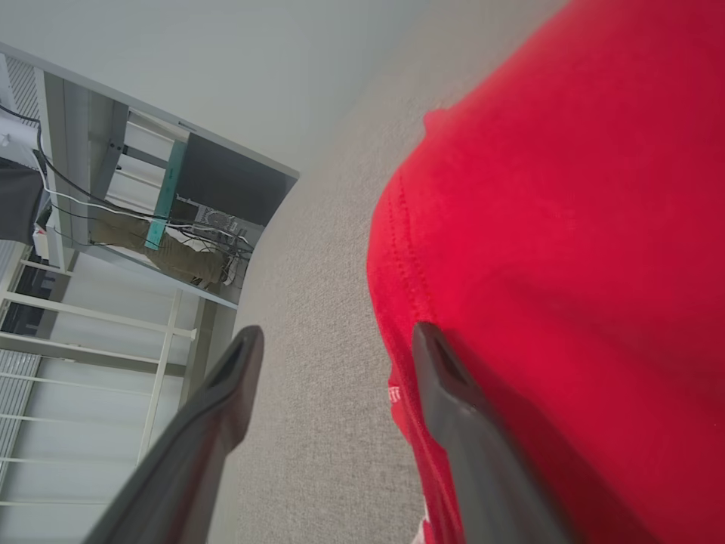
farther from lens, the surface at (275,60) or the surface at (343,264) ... the surface at (275,60)
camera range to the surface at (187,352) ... 2.004 m
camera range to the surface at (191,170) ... 1.294 m
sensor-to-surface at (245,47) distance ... 0.600 m
